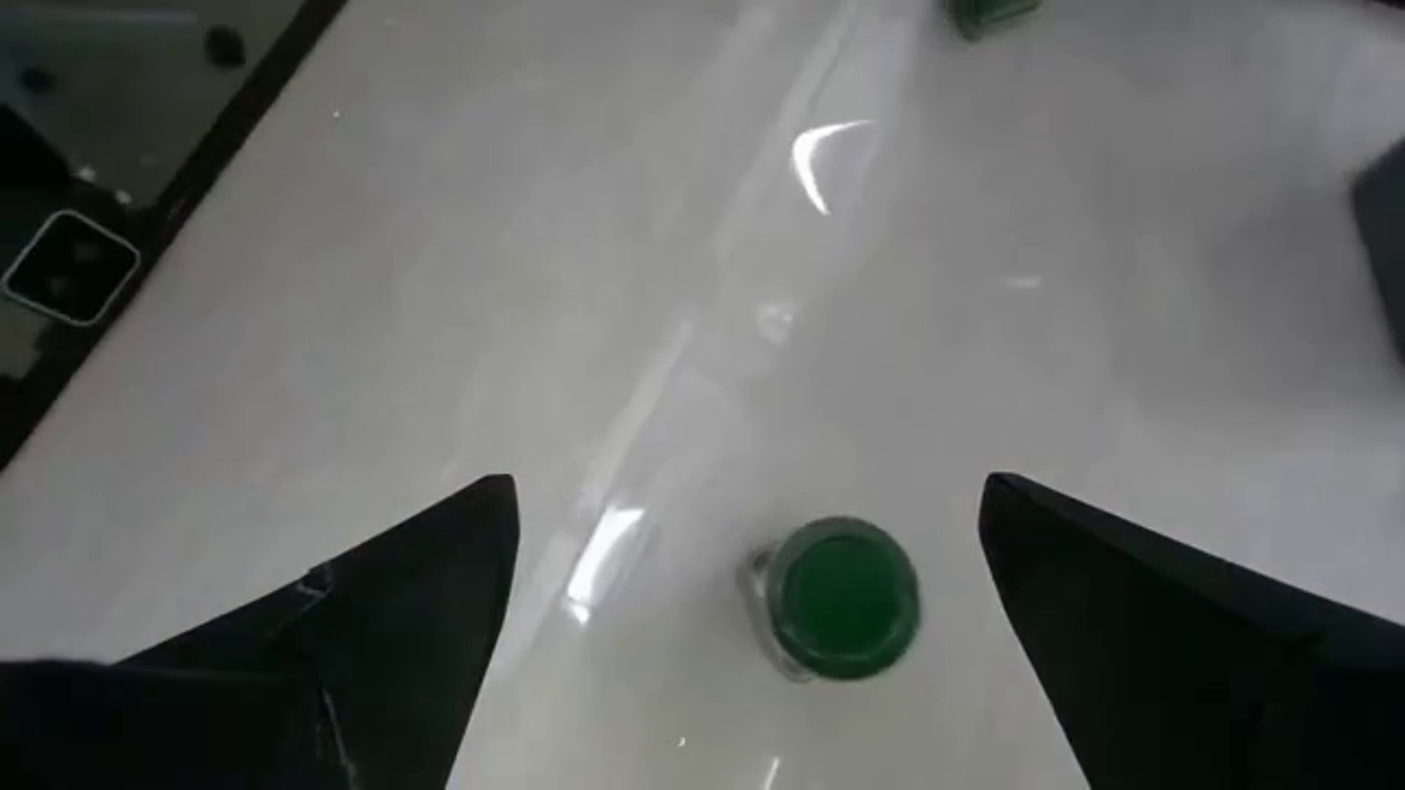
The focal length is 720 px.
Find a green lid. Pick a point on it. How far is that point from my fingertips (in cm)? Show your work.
Where the fingertips would meet: at (770, 515), depth ~ 10.9 cm
Green lid: at (846, 597), depth ~ 19.6 cm
Forward = object depth - fingertip depth = 19.6 - 10.9 = 8.7 cm
Right of the fingertips ~ 2.9 cm
Down from the fingertips ~ 3.7 cm
Distance = sqrt(forward**2 + right**2 + down**2) = sqrt(8.7**2 + 2.9**2 + 3.7**2) = 9.9 cm
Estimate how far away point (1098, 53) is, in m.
0.38
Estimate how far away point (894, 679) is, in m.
0.29
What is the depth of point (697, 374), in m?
0.33
